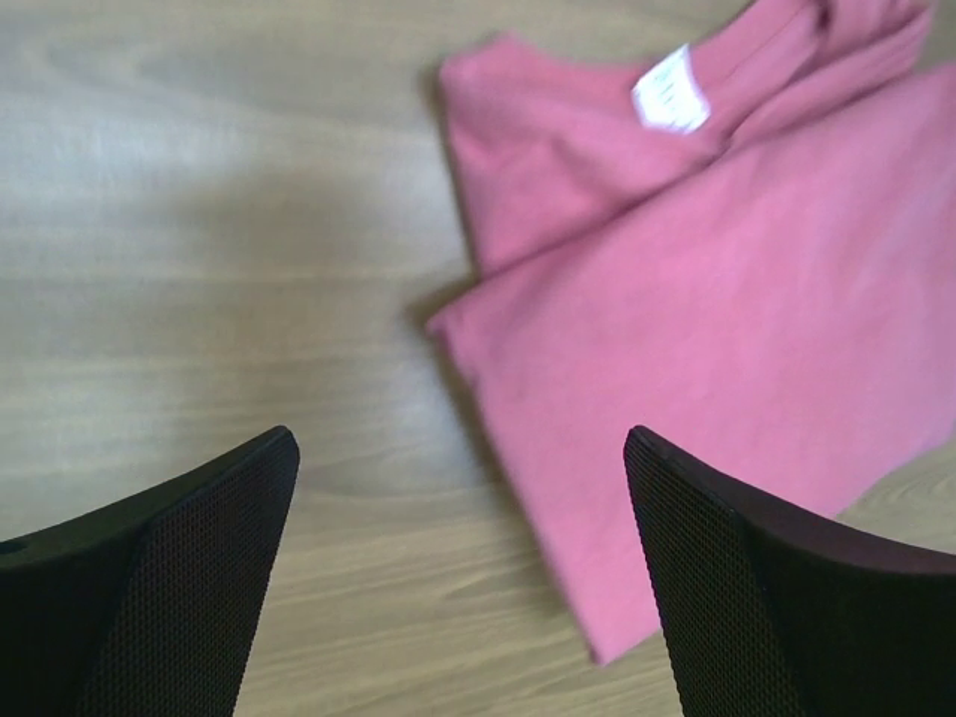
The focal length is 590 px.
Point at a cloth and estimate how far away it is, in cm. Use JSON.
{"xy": [735, 287], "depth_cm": 24.7}
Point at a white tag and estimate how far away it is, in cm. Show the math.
Pixel: (672, 103)
Edge pixels: (657, 64), (682, 133)
Size in the image = sqrt((682 - 657)^2 + (133 - 64)^2) = 73 px
Real size ≈ 3.0 cm
Distance = focal length * real size / size in the image = 590 * 3.0 / 73 = 24.2 cm
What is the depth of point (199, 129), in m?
0.189
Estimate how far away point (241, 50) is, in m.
0.188
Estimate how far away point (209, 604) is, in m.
0.103
